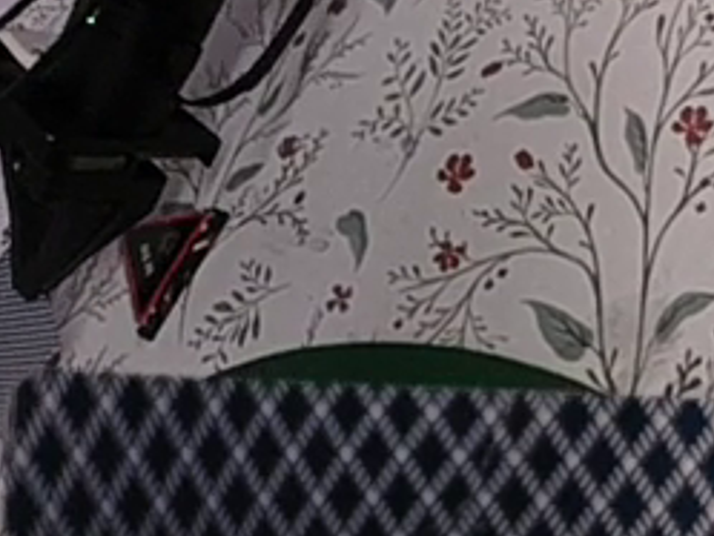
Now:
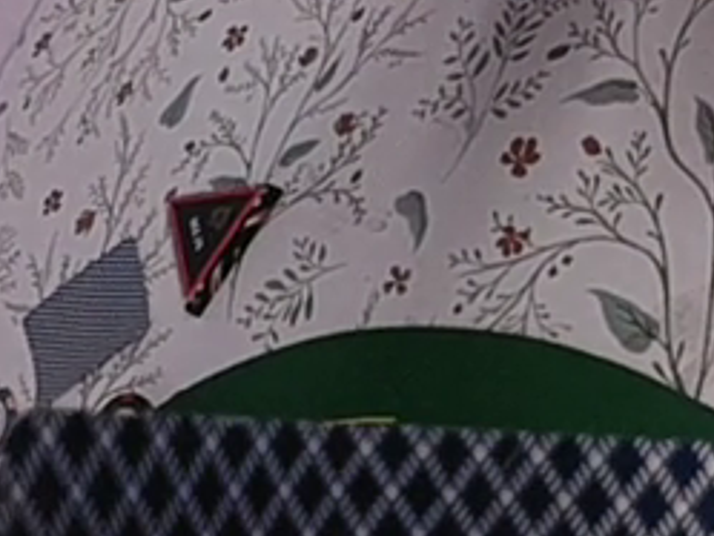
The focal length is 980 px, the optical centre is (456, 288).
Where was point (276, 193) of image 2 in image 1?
[223, 217]
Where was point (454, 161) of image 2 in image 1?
[392, 180]
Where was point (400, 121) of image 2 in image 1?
[340, 142]
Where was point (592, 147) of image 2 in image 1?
[525, 161]
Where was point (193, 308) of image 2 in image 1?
[145, 332]
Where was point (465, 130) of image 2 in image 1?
[403, 149]
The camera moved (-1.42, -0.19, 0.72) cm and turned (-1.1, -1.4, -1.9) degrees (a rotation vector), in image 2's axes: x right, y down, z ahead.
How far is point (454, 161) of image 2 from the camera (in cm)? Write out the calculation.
Match in image 1: (392, 180)
Lens distortion: small
With the camera's turn undone = (392, 180) rotated by (1.1, 1.4, 1.9) degrees = (420, 159)
Shift in x = 420 − 454 = -34 px
Pixels from centre = 420 − 456 = -36 px
Depth = (focal length × move right − pixels from centre × move ahead) ÷ shift = (980 × (-1.42) − (-36) × 0.72) ÷ (-34) = (-1391.6 − (-25.92)) ÷ (-34) = -1365.68 ÷ (-34) = 40.2 cm
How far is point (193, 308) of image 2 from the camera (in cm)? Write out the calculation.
Match in image 1: (145, 332)
Lens distortion: too large to triangulate
Depth ≈ 43.1 cm
